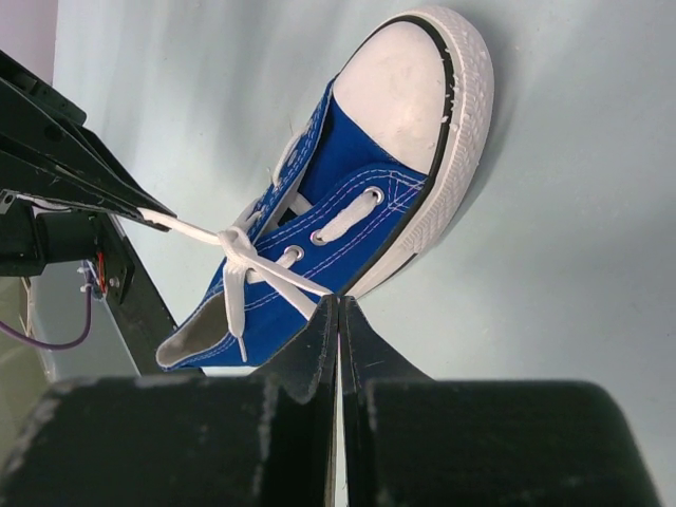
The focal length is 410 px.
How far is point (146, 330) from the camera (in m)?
0.473
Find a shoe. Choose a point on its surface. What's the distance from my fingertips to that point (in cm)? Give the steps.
Where the fingertips would meet: pixel (339, 302), depth ≈ 14.9 cm
Shoe: pixel (370, 185), depth ≈ 18.5 cm
Forward = object depth - fingertip depth = 18.5 - 14.9 = 3.6 cm
Right of the fingertips ≈ 1.4 cm
Down from the fingertips ≈ -4.8 cm
Total distance = √(forward² + right² + down²) = √(3.6² + 1.4² + (-4.8)²) = 6.2 cm
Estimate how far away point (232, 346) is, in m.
0.247
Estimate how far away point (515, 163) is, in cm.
18.2
